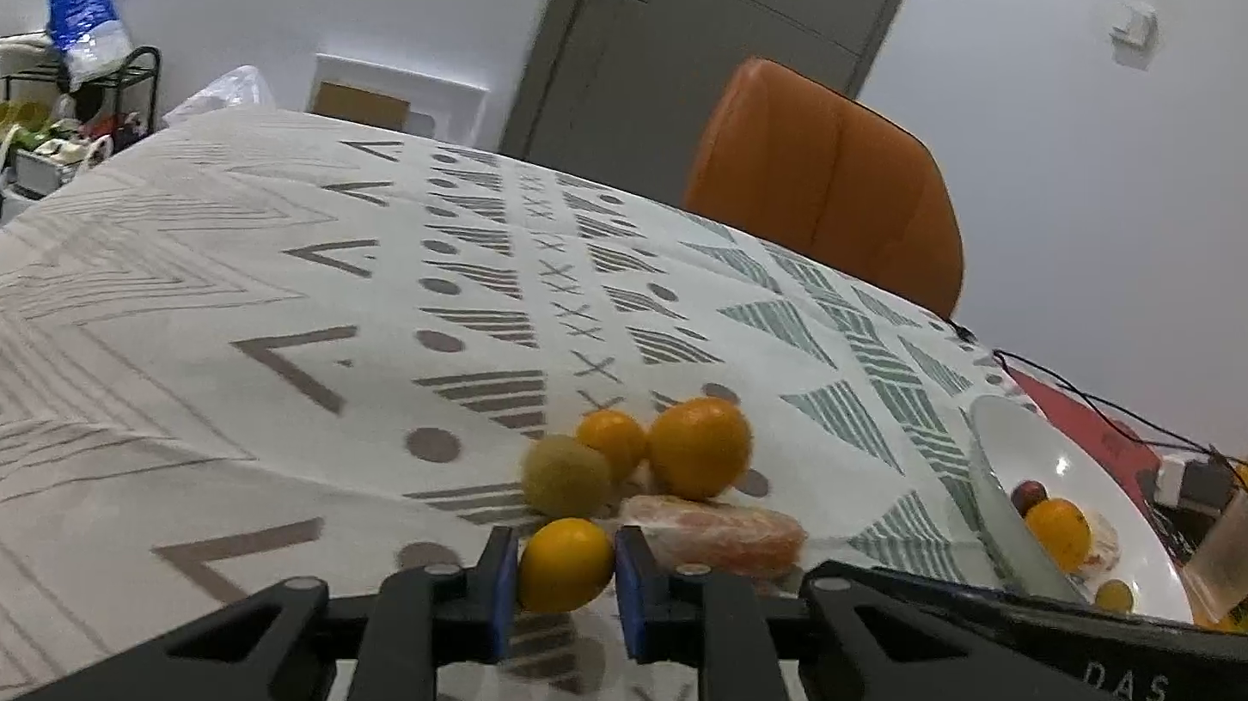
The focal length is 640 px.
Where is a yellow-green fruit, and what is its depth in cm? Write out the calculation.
Position in the image: (564, 481)
Endpoints: (521, 476), (609, 476)
Size in pixels = 609 - 521 = 88 px
Physical size ≈ 2.8 cm
Depth = focal length · physical size / size in pixels = 640 · 2.8 / 88 = 20.4 cm
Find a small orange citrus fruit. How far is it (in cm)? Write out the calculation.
Position in the image: (702, 438)
Endpoints: (654, 471), (748, 424)
Size in pixels = √((748 - 654)² + (471 - 424)²) = 105 px
Physical size ≈ 3.7 cm
Depth = focal length · physical size / size in pixels = 640 · 3.7 / 105 = 22.6 cm
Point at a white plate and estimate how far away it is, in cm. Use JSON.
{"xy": [1017, 446], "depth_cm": 32.8}
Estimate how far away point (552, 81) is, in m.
1.49
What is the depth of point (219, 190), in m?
0.29
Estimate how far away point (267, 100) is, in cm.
129.9
